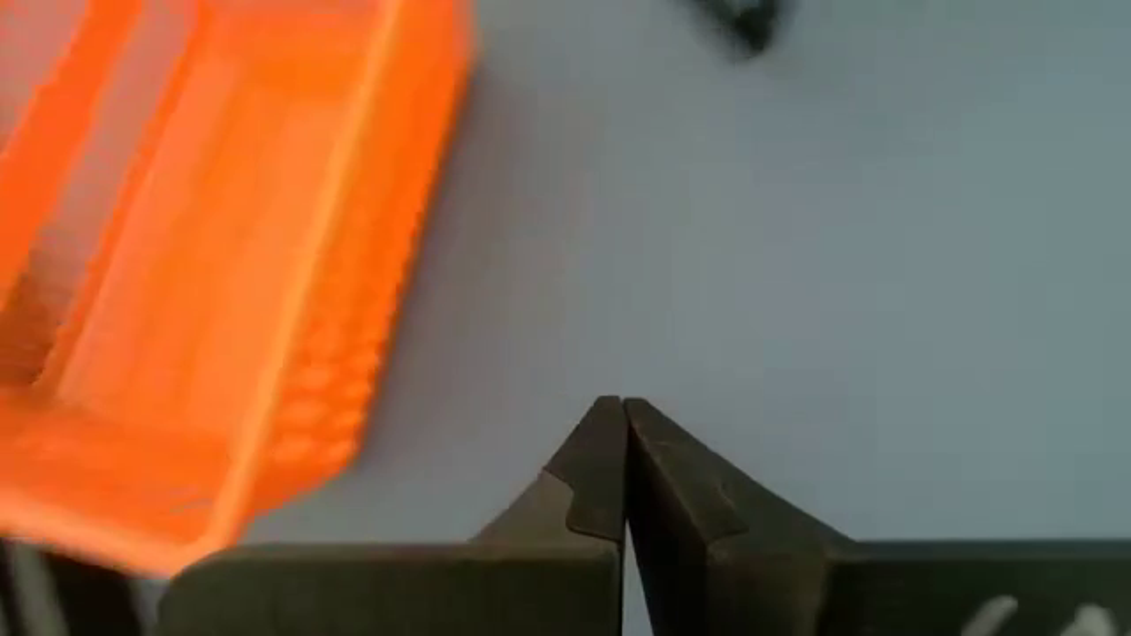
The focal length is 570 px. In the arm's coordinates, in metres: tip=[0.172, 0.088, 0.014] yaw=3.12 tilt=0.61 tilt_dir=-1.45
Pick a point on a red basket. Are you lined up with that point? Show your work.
Red basket: at (211, 281)
Where the gripper would land, going straight down: (625, 433)
Gap right in the image ≈ -0.119 m
Gap up in the image ≈ 0.045 m
Image right, in the arm's axes = (cos(yaw), sin(yaw)) = (cos(3.12), sin(3.12)) = (-1.000, 0.022)
Image up, in the arm's axes = (-sin(yaw), cos(yaw)) = (-0.022, -1.000)
Move = gap right × image right + gap up × image up = -0.119 × (-1.000, 0.022) + 0.045 × (-0.022, -1.000) = (0.118, -0.048) m
Goal = tip + move = (0.172, 0.088) + (0.118, -0.048) = (0.290, 0.040) m
Length of the move = √(0.118² + (-0.048)²) = 0.127 m
Lined up (within 0.02 m)? 0.127 ≥ 0.02, so no
